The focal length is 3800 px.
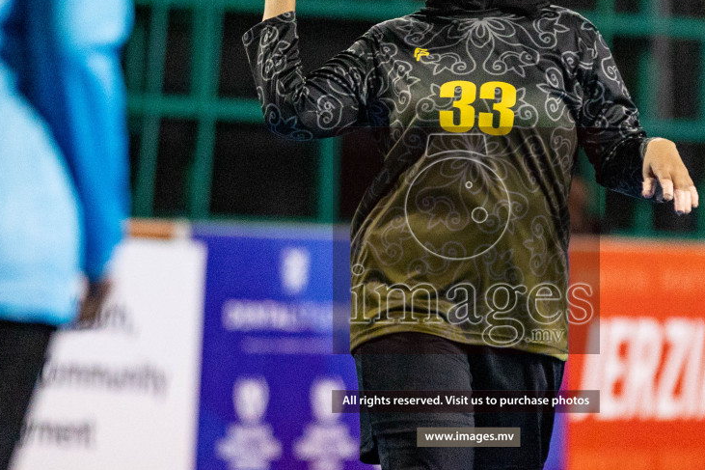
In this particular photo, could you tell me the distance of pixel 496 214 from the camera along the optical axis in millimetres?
8480

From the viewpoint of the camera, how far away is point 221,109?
24.6 m

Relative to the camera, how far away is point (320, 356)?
2010 centimetres

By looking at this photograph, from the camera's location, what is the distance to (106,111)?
5300 millimetres

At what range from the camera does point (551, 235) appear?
28.5 ft

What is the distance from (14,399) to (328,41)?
19.4 metres

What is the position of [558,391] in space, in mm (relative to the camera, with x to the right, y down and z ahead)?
(480, 363, 8829)

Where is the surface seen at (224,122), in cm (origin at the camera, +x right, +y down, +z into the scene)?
(-84, -73, 2483)

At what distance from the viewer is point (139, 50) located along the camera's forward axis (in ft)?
81.6

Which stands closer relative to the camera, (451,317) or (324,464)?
(451,317)

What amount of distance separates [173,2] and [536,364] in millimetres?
16266

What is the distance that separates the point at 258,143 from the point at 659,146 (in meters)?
16.9

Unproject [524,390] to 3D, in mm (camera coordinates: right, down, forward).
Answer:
(390, 353, 8629)

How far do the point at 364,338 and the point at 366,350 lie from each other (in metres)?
0.03

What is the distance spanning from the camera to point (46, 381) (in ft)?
60.8

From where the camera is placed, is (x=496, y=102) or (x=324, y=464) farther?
(x=324, y=464)

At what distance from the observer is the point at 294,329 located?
65.9ft

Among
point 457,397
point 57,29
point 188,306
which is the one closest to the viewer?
point 57,29

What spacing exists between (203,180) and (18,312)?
19634mm

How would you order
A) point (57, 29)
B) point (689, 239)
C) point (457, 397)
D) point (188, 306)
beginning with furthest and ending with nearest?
point (689, 239), point (188, 306), point (457, 397), point (57, 29)

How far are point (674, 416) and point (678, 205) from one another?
1349 centimetres

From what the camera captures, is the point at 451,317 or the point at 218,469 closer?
the point at 451,317

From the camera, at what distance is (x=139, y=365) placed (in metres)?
19.3
